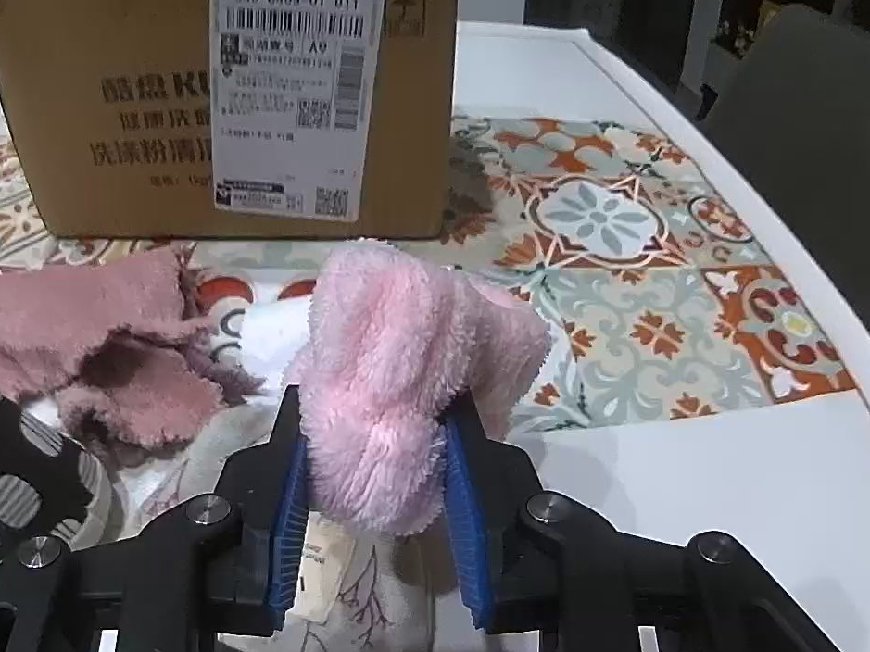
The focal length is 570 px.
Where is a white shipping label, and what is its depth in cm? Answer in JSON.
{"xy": [296, 31], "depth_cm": 22.5}
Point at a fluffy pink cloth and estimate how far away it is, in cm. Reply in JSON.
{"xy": [404, 332], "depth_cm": 11.0}
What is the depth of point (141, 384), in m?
0.194
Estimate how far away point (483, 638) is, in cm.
13.7
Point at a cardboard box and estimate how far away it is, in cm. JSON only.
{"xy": [100, 48], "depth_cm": 22.7}
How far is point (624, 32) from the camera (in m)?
3.105
